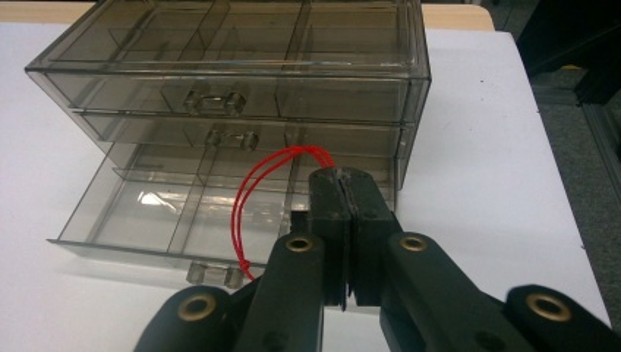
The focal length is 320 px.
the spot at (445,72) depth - 31.1 cm
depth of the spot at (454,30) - 35.4 cm
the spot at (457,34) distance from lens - 34.5 cm
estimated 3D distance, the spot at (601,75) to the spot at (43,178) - 141.0 cm
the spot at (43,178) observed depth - 27.8 cm
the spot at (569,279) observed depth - 19.4 cm
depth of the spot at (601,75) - 100.8 cm
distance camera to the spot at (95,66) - 18.7 cm
